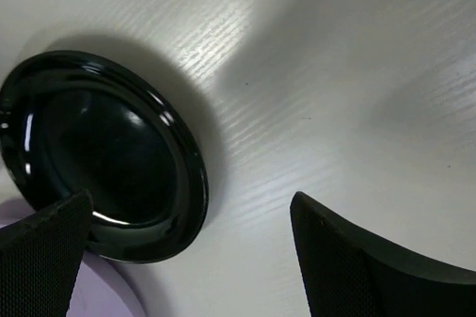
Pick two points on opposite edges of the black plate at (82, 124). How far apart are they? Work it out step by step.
True size ~ 14.3 cm
Opposite edges: (4, 84), (202, 224)
Apparent size = sqrt((202 - 4)**2 + (224 - 84)**2) = 242 px
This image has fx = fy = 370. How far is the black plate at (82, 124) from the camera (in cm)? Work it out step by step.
Depth = focal length * true size / apparent size = 370 * 14.3 / 242 = 21.9 cm
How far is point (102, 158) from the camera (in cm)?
23.5
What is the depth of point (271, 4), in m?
0.162
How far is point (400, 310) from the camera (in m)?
0.065
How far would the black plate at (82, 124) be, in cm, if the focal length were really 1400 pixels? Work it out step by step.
Depth = focal length * true size / apparent size = 1400 * 14.3 / 242 = 82.7 cm
